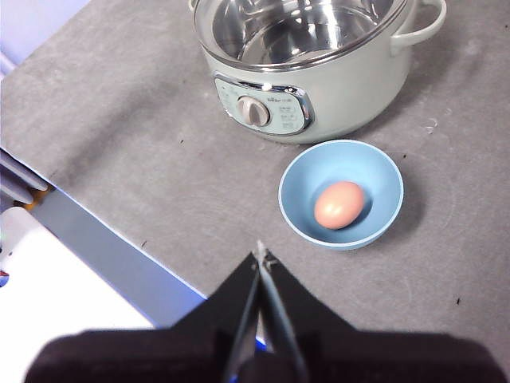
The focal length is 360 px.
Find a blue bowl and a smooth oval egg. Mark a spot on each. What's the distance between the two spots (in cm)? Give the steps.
Blue bowl: at (330, 163), depth ≈ 39.5 cm
Smooth oval egg: at (339, 205), depth ≈ 36.3 cm
Gap across the image ≈ 4.5 cm
Depth gap = 39.5 - 36.3 = 3.2 cm
Distance = sqrt(gap across the image^2 + depth gap^2) = sqrt(4.5^2 + 3.2^2) = 5.5 cm
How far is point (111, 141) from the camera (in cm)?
55.5
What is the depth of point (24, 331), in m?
0.436
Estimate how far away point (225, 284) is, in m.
0.101
